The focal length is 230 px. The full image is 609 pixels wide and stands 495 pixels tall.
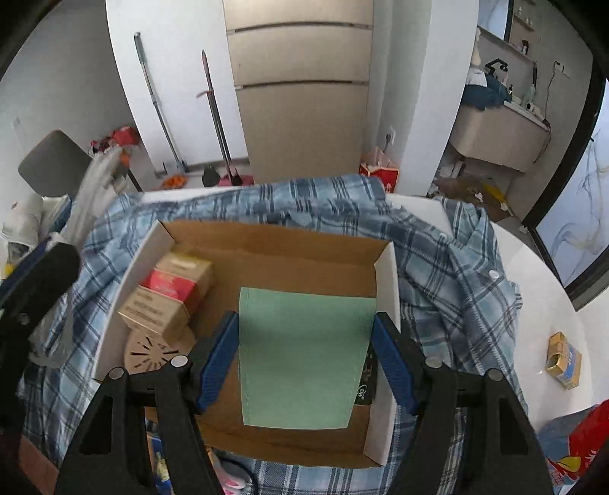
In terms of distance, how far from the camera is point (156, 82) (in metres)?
0.955

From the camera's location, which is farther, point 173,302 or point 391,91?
point 391,91

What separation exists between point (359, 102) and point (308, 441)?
100.4 cm

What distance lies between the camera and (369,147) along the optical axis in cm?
145.2

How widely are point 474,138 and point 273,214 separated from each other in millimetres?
1272

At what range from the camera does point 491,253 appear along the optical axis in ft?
0.727

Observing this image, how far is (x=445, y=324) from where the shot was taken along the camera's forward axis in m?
0.179

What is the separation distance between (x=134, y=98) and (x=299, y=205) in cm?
167.3

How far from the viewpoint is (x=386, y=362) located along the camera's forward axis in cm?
9.0

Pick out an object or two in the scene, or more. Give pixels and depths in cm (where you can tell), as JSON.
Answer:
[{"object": "chair", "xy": [53, 159]}, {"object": "flat green cloth", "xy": [301, 358], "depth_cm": 11.5}, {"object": "yellow-blue packet", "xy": [563, 360]}, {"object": "blue plaid shirt", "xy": [449, 273], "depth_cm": 19.3}, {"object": "white table", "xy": [533, 289]}, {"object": "round beige disc", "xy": [147, 352], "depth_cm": 16.1}]

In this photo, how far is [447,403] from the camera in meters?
0.051

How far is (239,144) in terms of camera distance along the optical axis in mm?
1442

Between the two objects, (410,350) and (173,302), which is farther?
(173,302)

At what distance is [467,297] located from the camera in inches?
6.50

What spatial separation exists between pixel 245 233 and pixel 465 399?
0.211m

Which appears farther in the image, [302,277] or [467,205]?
[467,205]

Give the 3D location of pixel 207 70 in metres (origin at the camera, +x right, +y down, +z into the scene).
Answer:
(-0.447, -0.850, 0.765)

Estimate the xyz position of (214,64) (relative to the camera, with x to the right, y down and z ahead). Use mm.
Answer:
(-514, -1092, 941)
